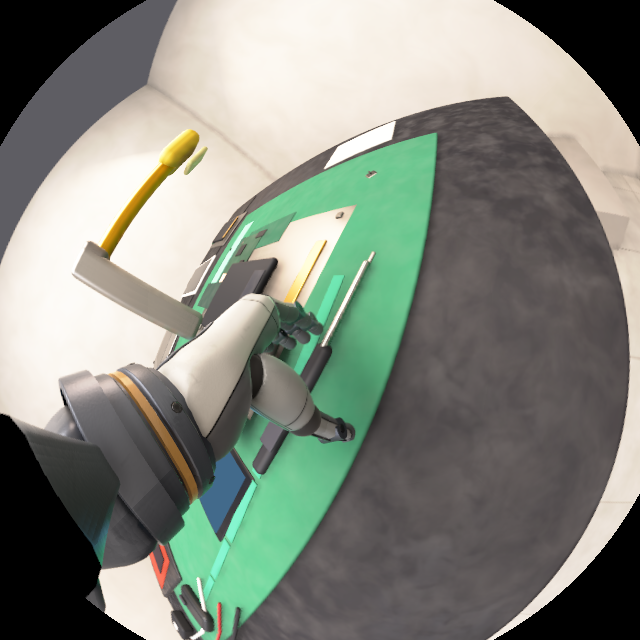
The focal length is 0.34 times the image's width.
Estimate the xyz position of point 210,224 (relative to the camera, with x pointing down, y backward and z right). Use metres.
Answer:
(-0.869, -1.694, -0.996)

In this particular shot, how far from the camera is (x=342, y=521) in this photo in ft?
0.482

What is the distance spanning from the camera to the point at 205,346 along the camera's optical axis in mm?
80

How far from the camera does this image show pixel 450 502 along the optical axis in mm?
106

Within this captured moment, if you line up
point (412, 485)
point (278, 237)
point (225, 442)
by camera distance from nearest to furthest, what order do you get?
point (225, 442), point (412, 485), point (278, 237)

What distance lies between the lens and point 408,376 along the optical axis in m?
0.183

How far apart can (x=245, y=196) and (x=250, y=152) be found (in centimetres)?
50.9

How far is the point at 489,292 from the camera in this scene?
160mm

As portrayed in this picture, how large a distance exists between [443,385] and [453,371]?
0.015 meters

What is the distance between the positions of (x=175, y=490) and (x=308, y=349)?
0.228m

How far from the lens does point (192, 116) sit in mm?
1243

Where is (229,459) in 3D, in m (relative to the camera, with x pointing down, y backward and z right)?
(0.210, -0.264, -0.136)

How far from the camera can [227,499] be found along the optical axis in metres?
0.229

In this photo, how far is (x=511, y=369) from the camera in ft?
0.405

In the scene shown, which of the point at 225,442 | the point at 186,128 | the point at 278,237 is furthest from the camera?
the point at 186,128

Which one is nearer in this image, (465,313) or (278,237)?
(465,313)

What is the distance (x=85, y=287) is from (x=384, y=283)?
206.0 centimetres

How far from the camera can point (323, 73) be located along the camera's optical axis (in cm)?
78.6

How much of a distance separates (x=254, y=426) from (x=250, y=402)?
22.4 cm

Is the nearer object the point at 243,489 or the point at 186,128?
the point at 243,489

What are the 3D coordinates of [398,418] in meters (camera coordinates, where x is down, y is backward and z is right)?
(0.086, -0.171, 0.069)

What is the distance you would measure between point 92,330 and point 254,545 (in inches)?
76.88

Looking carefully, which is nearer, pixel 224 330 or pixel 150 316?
pixel 224 330
